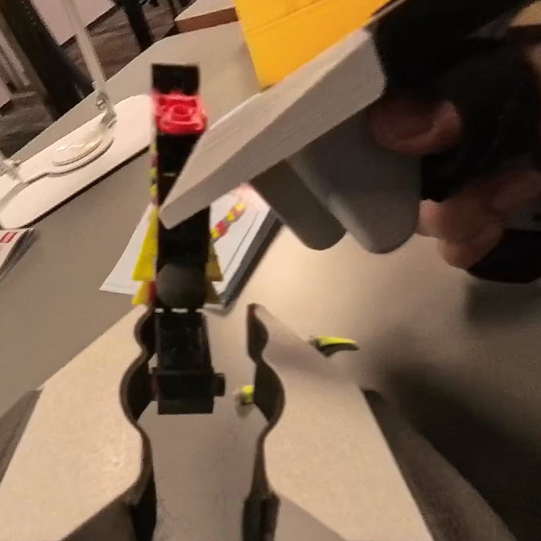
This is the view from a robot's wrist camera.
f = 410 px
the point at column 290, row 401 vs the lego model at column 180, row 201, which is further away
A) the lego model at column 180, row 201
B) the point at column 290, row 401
A

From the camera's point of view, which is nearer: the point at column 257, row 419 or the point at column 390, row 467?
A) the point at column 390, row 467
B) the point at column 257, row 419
A

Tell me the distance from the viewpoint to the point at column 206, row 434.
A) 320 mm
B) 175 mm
B

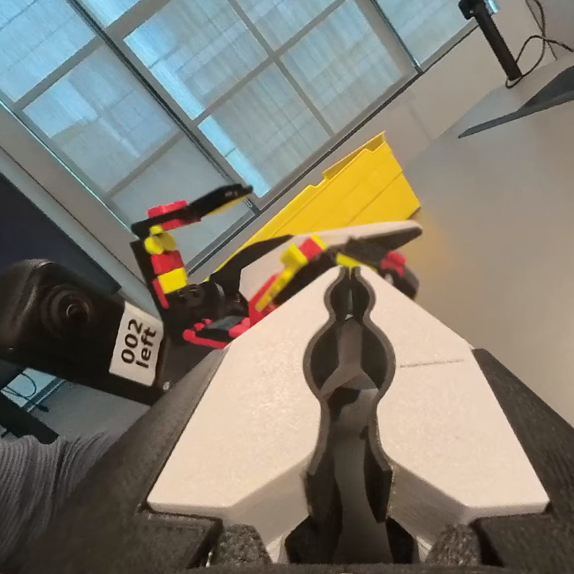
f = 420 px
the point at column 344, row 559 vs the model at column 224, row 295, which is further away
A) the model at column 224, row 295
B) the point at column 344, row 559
A

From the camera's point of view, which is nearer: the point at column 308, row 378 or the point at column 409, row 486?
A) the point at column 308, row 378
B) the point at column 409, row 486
B

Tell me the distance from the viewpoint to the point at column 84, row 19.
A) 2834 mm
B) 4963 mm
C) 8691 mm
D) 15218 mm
A

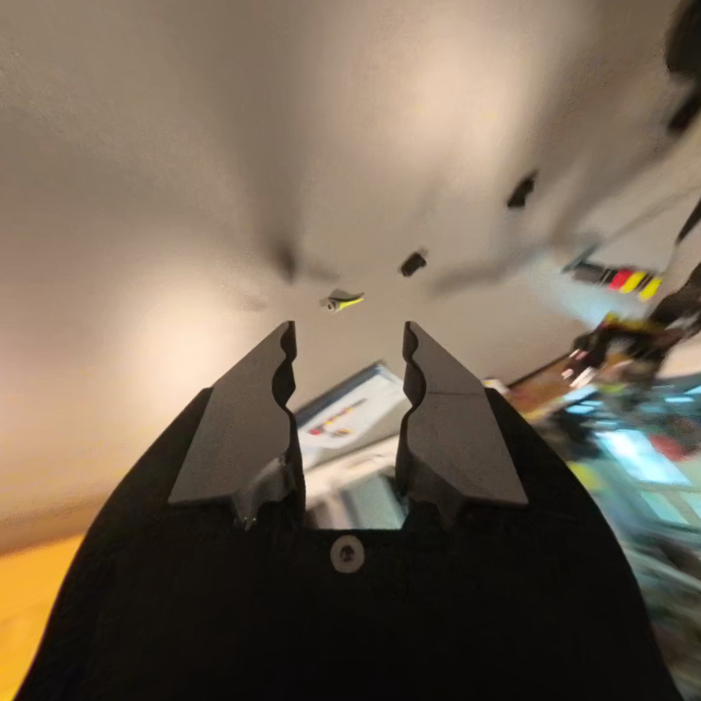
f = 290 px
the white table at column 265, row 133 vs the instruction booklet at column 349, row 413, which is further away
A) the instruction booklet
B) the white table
A

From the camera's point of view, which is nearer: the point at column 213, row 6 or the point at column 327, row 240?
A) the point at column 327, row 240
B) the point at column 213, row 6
B

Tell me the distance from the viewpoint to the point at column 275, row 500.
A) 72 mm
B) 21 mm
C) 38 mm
A

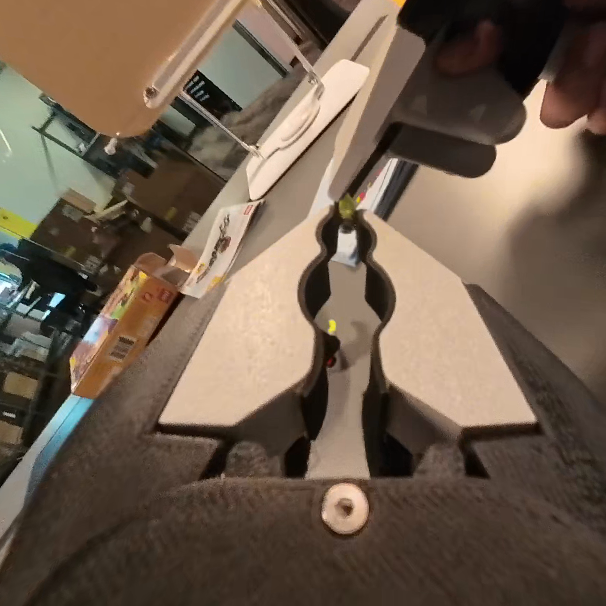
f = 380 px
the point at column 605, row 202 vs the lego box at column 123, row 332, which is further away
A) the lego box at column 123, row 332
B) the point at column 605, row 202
A

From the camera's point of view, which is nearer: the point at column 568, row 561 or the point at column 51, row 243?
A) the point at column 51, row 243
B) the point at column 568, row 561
B

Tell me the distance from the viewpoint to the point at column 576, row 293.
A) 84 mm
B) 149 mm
B

